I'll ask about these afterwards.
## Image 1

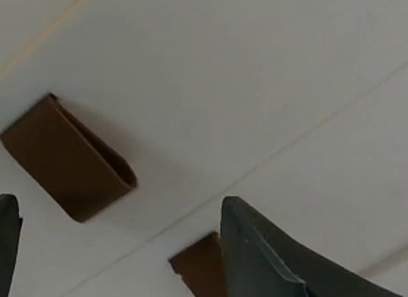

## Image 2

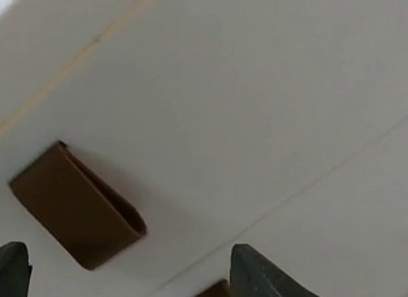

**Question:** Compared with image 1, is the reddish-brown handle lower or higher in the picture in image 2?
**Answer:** lower

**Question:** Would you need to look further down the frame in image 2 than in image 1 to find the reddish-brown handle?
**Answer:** yes

